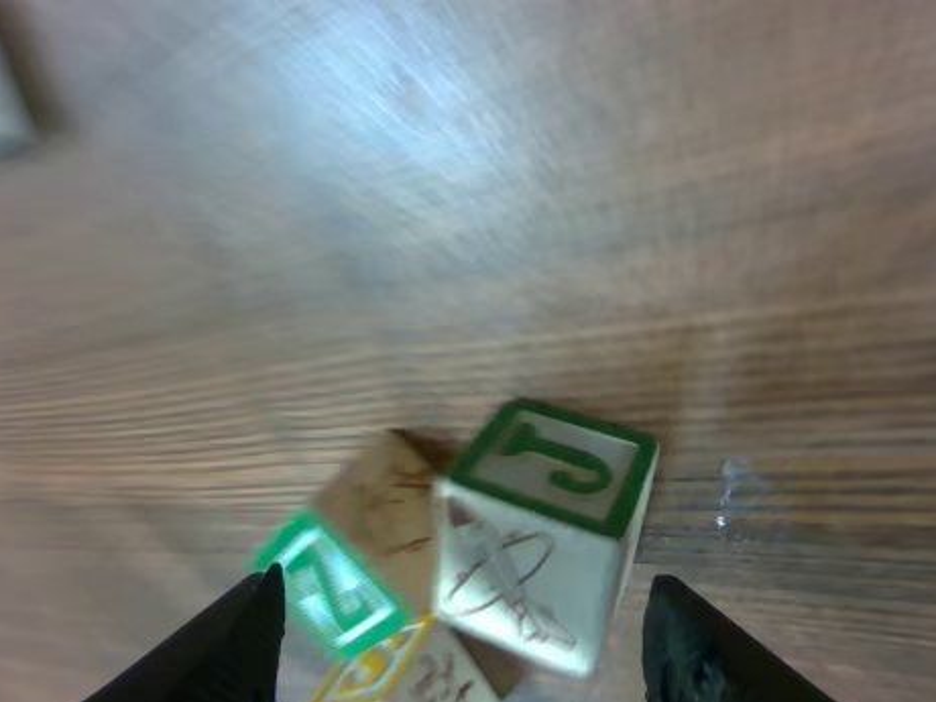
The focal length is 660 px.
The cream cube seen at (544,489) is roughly 0.03 m across.
